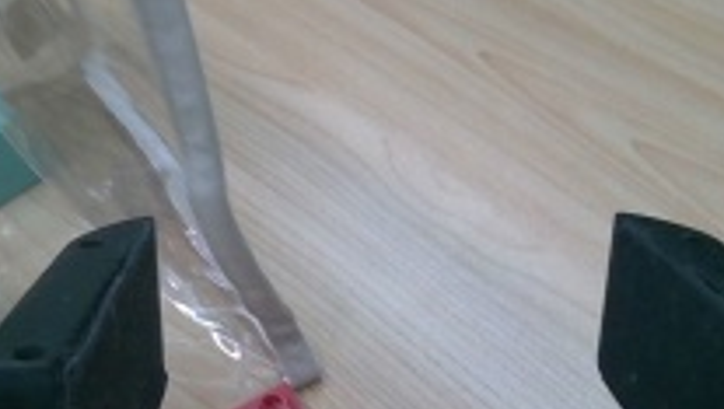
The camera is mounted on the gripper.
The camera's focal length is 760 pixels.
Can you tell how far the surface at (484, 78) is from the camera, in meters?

0.316 m

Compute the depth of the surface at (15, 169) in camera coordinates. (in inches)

11.4 in

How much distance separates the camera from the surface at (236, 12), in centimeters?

35.8 cm

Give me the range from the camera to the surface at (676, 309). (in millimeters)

87 mm

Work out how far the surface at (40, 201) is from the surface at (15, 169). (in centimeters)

1.5 cm

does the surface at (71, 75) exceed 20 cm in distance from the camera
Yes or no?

yes

